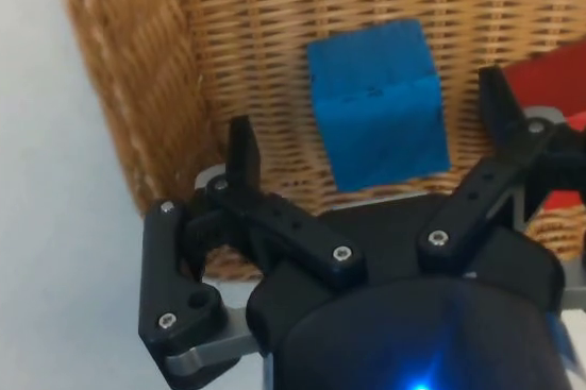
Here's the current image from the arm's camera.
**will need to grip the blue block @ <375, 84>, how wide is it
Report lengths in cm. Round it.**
The blue block @ <375, 84>: about 5 cm.

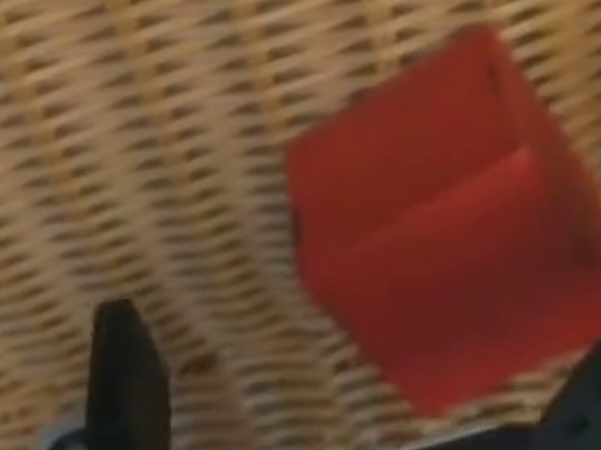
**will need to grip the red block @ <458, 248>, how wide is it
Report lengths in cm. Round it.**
The red block @ <458, 248>: about 6 cm.

